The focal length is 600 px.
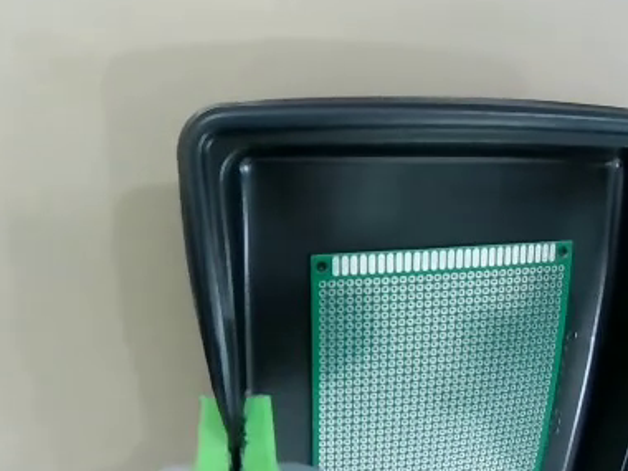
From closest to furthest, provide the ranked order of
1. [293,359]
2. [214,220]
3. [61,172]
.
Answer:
[214,220] → [61,172] → [293,359]

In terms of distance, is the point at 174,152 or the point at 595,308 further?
the point at 595,308

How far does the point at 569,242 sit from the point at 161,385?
0.129 metres

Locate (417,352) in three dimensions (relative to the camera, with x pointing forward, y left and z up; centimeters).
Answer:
(17.2, -3.1, -3.4)

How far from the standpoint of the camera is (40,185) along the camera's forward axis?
14.7 cm

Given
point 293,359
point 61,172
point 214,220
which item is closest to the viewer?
point 214,220

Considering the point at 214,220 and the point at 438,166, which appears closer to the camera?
the point at 214,220

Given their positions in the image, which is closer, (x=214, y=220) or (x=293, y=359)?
(x=214, y=220)

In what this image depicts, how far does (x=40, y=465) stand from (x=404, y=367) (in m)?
0.118

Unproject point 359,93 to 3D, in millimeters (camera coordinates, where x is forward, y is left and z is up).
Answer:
(153, -12, 37)

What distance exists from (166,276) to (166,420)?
0.045 m

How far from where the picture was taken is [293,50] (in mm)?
148

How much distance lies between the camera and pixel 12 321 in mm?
154

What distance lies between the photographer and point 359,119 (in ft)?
0.382

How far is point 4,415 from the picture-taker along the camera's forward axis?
0.160m

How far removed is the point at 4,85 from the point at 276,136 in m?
0.078

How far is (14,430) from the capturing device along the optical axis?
6.37 inches

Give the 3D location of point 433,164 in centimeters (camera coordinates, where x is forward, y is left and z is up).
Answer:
(15.4, -3.2, 1.9)

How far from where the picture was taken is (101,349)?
15.9 centimetres

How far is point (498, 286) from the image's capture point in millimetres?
171

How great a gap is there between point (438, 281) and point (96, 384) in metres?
0.103

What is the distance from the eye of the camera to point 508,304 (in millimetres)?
172

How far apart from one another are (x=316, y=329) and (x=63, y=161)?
8.3 cm
